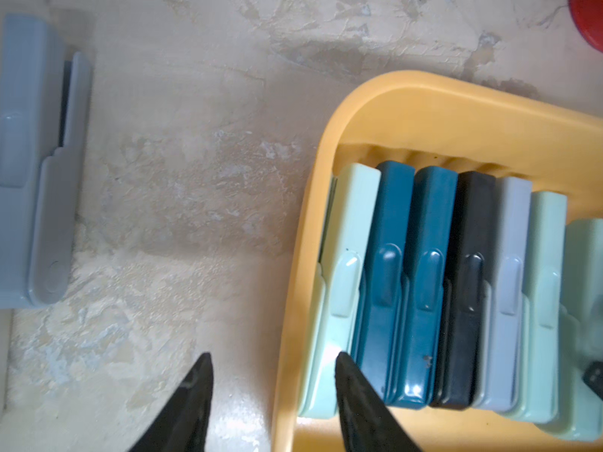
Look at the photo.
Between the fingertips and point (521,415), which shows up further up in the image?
The fingertips are further up in the image.

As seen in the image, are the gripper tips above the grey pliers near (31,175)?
No.

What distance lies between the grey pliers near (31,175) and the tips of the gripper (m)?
Around 0.152 m to the grey pliers near (31,175).

